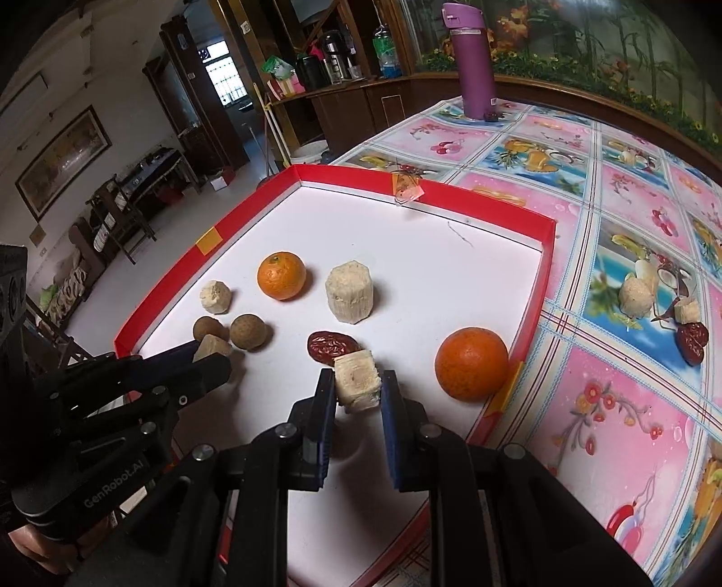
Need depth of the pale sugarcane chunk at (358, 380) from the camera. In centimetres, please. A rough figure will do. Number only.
11

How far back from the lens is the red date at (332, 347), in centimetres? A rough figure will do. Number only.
14

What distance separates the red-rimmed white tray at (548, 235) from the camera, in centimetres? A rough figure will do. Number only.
15

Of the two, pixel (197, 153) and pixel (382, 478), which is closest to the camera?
pixel (382, 478)

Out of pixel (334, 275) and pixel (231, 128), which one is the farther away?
pixel (231, 128)

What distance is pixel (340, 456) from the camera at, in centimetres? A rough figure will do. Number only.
12

